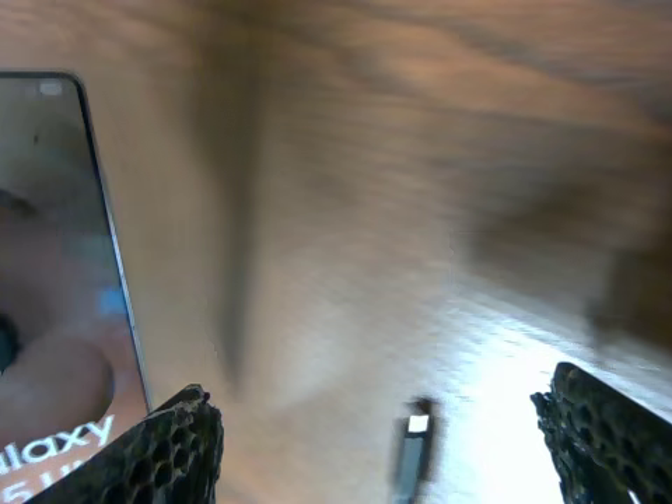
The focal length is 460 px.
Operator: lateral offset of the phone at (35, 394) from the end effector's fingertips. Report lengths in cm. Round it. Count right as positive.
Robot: -11
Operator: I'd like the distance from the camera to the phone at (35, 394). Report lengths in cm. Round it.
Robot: 15
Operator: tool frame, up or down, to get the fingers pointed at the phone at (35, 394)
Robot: down
